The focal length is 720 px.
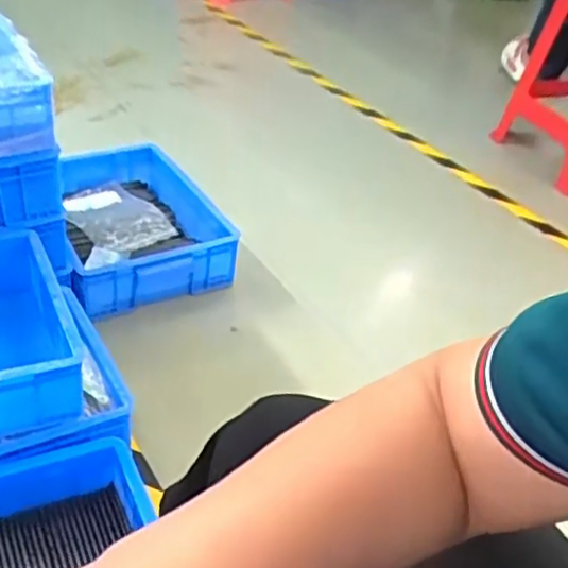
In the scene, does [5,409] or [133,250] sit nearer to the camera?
[5,409]

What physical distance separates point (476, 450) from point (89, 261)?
1.100 meters

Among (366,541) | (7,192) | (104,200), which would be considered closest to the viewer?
(366,541)

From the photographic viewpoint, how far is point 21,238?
3.497 feet

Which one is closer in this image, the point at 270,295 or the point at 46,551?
the point at 46,551

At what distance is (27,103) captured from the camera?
40.02 inches

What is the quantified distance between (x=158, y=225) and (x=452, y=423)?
1.202m

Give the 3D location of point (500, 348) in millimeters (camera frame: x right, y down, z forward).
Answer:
(96, 30, 329)

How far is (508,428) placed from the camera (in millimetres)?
317

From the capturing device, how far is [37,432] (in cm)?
87.2

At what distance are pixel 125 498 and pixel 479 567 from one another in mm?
554

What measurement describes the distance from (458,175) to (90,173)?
2.940ft

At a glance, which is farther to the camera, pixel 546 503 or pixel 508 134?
pixel 508 134

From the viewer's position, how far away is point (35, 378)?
83.9 centimetres

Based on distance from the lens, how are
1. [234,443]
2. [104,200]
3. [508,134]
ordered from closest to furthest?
[234,443], [104,200], [508,134]

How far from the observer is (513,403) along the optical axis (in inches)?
12.18

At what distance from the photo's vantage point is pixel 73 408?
0.888 meters

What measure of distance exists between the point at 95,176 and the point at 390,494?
1437 mm

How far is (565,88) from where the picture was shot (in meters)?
1.923

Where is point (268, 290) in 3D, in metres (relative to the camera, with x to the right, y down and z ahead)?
(-0.033, 0.014, 1.436)

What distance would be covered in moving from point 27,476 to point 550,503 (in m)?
0.695

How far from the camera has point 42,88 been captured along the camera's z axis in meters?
1.024

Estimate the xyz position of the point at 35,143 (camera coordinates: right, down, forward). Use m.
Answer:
(-0.370, -0.209, 1.058)
